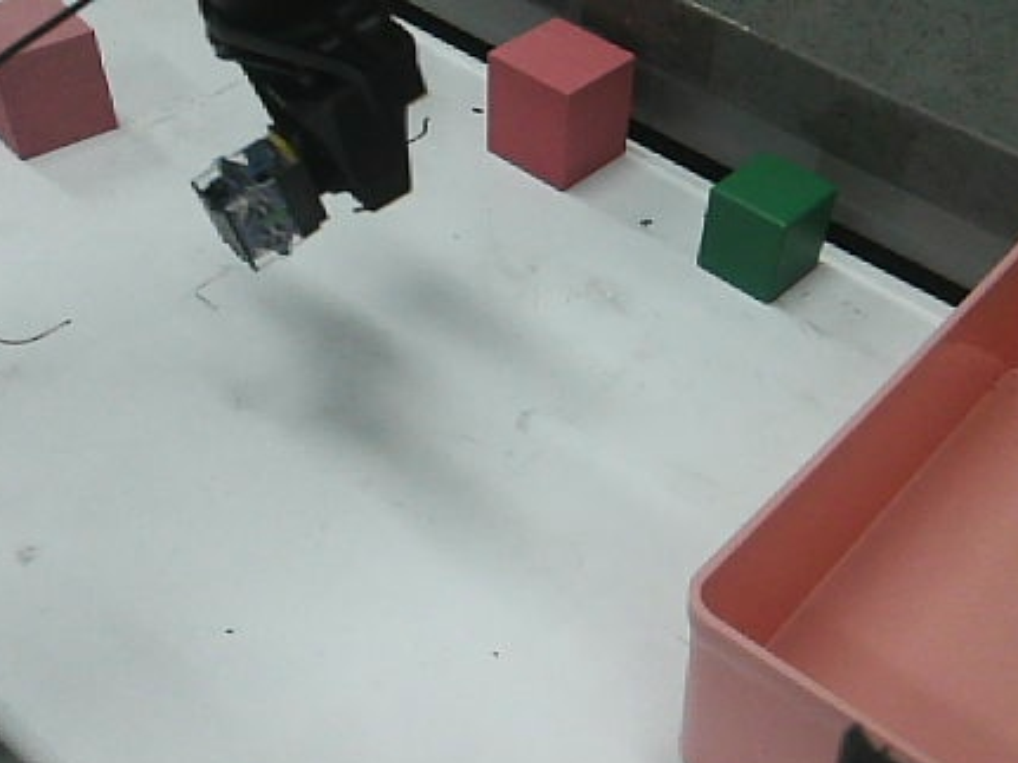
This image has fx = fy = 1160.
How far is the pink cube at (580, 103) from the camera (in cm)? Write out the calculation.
Actual size ≈ 8.1 cm
Endpoints: (490, 103), (631, 103)
Size in the image = 631 − 490 = 141 px
Depth = focal length × actual size / size in the image = 1160 × 8.1 / 141 = 66.6 cm
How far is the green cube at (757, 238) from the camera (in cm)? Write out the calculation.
Actual size ≈ 6.8 cm
Endpoints: (735, 284), (795, 163)
Size in the image = √((795 − 735)² + (284 − 163)²) = 135 px
Depth = focal length × actual size / size in the image = 1160 × 6.8 / 135 = 58.4 cm
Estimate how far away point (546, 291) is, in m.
0.62
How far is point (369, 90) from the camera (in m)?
0.42
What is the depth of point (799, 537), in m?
0.43
